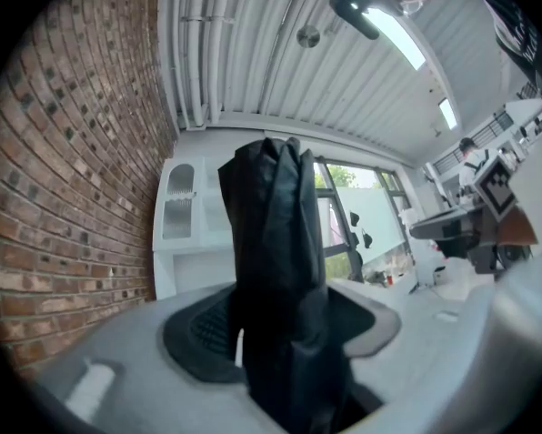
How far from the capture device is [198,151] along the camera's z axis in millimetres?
1276

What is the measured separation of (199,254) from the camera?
3.047ft

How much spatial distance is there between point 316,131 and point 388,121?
148.8 centimetres

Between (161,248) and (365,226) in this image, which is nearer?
(161,248)

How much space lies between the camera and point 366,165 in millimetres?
2405

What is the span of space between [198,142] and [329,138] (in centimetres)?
179.1

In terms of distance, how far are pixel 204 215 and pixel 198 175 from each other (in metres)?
0.267

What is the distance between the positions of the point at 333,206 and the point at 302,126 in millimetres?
1196

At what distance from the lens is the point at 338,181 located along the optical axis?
81.24 inches

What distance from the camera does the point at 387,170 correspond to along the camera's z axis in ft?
8.709

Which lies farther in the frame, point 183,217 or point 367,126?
point 367,126

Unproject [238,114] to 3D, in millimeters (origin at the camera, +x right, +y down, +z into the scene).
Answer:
(-408, -1247, 1418)

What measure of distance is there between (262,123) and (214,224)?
4.313ft

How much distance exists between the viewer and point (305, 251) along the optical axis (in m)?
0.084

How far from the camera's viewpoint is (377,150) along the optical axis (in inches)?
82.38

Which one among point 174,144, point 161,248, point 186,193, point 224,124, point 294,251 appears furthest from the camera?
point 224,124

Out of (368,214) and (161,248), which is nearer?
(161,248)

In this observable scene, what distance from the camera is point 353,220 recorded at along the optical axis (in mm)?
1822

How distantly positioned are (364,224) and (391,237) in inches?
30.41

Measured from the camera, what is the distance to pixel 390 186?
2505 mm

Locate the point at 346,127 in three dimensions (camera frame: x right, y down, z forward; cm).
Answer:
(122.1, -145.9, 180.2)

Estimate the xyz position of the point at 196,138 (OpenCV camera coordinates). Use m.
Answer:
(-0.844, -0.874, 1.325)

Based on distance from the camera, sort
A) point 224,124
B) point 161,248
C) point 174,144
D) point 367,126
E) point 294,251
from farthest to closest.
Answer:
point 367,126
point 224,124
point 174,144
point 161,248
point 294,251
